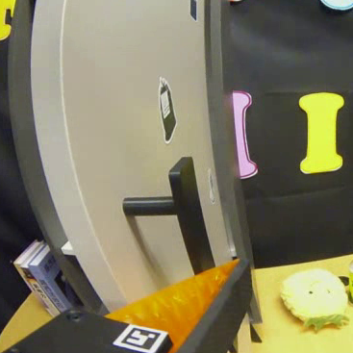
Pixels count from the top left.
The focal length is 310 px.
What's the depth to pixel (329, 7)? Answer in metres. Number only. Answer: 0.755
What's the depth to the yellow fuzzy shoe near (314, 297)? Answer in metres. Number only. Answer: 0.622
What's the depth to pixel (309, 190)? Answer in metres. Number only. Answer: 0.949
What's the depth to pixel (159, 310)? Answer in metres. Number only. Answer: 0.115
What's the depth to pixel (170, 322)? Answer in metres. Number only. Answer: 0.107
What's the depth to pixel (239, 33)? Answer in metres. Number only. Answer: 0.816
